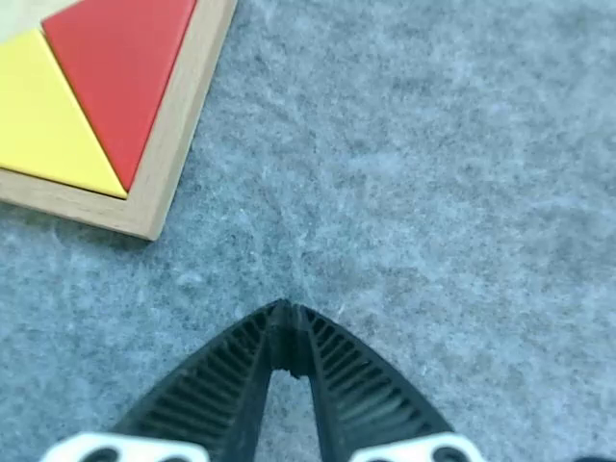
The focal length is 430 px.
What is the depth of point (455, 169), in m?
0.14
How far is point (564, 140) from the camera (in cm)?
14.3
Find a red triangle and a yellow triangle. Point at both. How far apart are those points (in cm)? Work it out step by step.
Red triangle: pixel (116, 47), depth ≈ 14.1 cm
Yellow triangle: pixel (48, 139), depth ≈ 13.5 cm
Gap across the image ≈ 3.6 cm
Depth gap = 14.1 − 13.5 = 0.6 cm
Total distance = √(gap across the image² + depth gap²) = √(3.6² + 0.6²) = 3.6 cm
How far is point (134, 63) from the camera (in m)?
0.14
